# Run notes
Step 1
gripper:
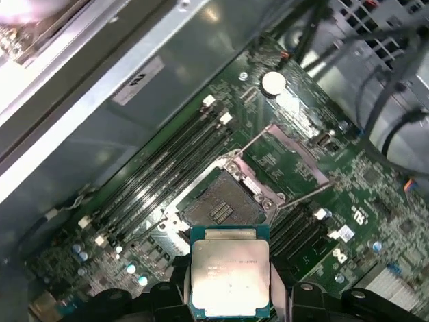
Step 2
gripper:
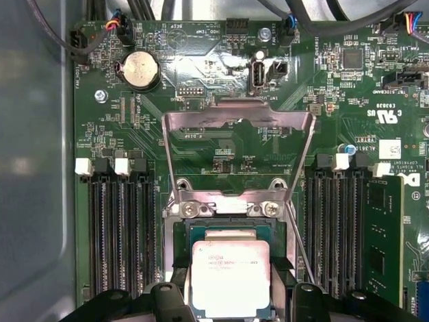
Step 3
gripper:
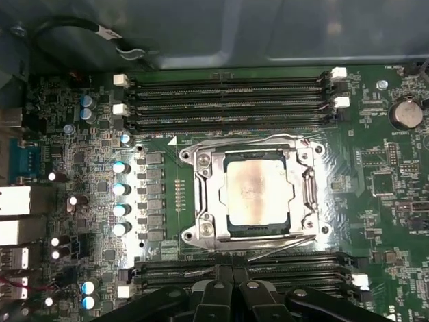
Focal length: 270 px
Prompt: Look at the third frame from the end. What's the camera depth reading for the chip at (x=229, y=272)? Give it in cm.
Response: 14.2 cm

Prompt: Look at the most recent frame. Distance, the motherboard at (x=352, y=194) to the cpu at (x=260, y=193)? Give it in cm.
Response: 6.8 cm

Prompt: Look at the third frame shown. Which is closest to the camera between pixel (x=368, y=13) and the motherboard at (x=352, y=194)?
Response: Pixel (x=368, y=13)

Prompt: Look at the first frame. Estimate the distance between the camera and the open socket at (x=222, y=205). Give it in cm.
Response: 24.4 cm

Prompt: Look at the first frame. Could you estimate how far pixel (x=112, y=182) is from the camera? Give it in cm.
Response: 24.5 cm

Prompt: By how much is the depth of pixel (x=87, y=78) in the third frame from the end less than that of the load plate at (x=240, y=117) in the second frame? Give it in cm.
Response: 5.9 cm

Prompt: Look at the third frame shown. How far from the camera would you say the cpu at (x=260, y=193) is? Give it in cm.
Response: 18.3 cm

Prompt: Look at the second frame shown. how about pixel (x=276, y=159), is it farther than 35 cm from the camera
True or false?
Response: False

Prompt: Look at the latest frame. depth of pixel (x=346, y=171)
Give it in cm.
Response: 19.3 cm

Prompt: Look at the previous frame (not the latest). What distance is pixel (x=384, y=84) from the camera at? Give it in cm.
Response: 15.7 cm

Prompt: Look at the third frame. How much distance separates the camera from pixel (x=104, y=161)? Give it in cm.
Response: 19.1 cm

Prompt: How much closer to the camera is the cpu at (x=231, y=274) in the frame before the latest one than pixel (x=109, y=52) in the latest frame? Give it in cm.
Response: 3.2 cm

